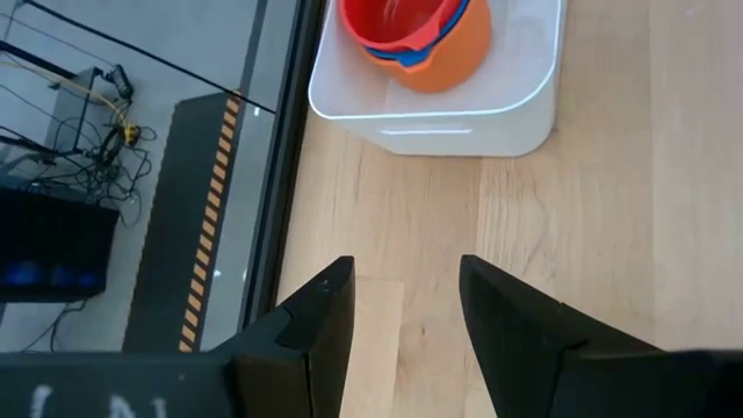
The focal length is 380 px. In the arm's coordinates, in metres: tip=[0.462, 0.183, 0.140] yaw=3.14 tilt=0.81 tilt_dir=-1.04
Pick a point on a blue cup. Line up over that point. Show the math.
Blue cup: pixel (413, 57)
Going straight down, the gripper lands at: (501, 310)
Offset right in the picture ~ -0.021 m
Offset up in the picture ~ 0.140 m
Picture right, in the arm's axes = (cos(yaw), sin(yaw)) = (cos(3.14), sin(3.14)) = (-1.000, 0.002)
Picture up, in the arm's axes = (-sin(yaw), cos(yaw)) = (-0.002, -1.000)
Move = offset right * picture right + offset up * picture up = -0.021 * (-1.000, 0.002) + 0.140 * (-0.002, -1.000) = (0.021, -0.140) m
Target = tip + move = (0.462, 0.183) + (0.021, -0.140) = (0.483, 0.043) m
Length of the move = sqrt(0.021**2 + (-0.140)**2) = 0.142 m
Lined up before the move (within 0.02 m)? 0.142 >= 0.02, so no
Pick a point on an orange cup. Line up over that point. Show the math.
Orange cup: pixel (447, 70)
Going straight down, the gripper lands at: (501, 310)
Offset right in the picture ~ -0.009 m
Offset up in the picture ~ 0.145 m
Picture right, in the arm's axes = (cos(yaw), sin(yaw)) = (cos(3.14), sin(3.14)) = (-1.000, 0.002)
Picture up, in the arm's axes = (-sin(yaw), cos(yaw)) = (-0.002, -1.000)
Move = offset right * picture right + offset up * picture up = -0.009 * (-1.000, 0.002) + 0.145 * (-0.002, -1.000) = (0.009, -0.145) m
Target = tip + move = (0.462, 0.183) + (0.009, -0.145) = (0.471, 0.038) m
Length of the move = sqrt(0.009**2 + (-0.145)**2) = 0.145 m
Lined up before the move (within 0.02 m)? 0.145 >= 0.02, so no
